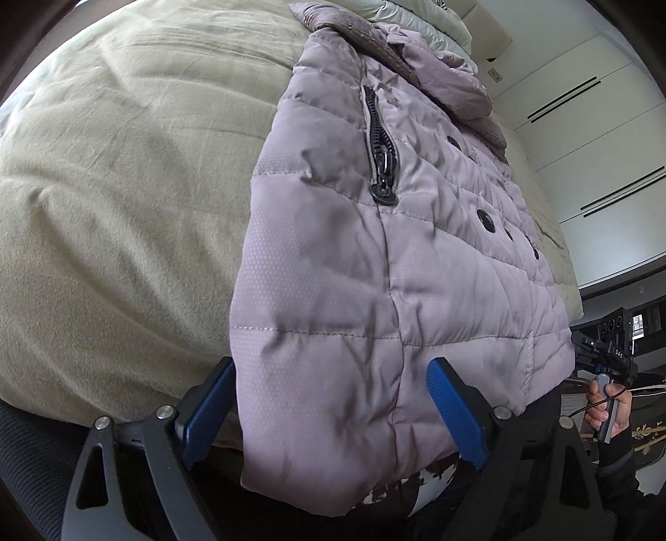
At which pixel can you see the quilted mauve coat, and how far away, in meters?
[374, 258], 0.109 meters

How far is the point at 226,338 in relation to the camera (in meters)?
0.10

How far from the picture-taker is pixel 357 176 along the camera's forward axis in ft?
0.40

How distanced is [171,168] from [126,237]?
40mm

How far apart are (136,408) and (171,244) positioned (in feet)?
0.22

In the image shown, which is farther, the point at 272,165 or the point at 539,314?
the point at 539,314

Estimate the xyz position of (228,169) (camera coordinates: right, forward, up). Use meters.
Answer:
(-0.050, 0.105, 0.056)

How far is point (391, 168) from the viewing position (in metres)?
0.14

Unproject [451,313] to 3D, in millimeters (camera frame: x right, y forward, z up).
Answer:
(61, 121, -14)

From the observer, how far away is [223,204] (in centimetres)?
10.2

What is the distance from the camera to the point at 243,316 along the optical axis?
3.19 inches

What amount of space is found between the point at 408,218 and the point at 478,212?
117mm

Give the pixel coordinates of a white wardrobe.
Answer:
(583, 137)

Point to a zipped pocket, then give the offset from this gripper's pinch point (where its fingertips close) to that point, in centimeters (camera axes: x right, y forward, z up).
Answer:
[381, 153], offset (3.0, 0.8, 11.6)

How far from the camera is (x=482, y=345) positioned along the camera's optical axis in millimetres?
134

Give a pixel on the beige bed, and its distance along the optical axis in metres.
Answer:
(124,187), 0.081 metres

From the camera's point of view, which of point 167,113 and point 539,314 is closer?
point 167,113

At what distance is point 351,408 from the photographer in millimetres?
84

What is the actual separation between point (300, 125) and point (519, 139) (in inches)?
90.36

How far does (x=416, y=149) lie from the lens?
168 millimetres
